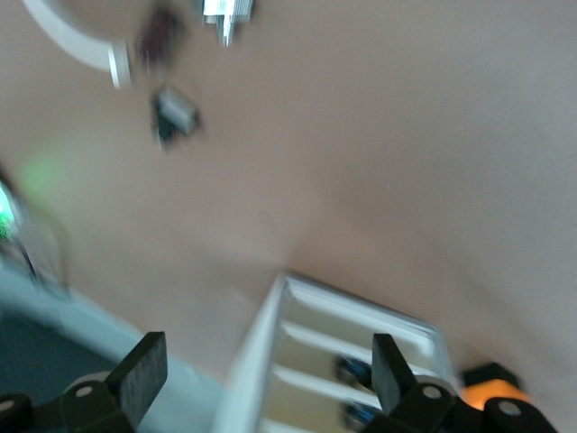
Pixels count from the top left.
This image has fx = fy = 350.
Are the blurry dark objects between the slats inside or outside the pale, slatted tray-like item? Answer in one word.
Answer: Inside
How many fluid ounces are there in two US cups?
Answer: Two US cups contain 16 US fluid ounces.
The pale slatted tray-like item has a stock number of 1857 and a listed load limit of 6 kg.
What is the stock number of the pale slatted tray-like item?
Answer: 1857
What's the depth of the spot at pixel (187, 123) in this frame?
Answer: I'd say 39.8 cm.
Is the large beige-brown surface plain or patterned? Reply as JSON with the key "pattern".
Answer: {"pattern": "plain"}
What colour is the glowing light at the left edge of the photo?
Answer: Green
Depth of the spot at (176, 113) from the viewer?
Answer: 39.3 cm or so.
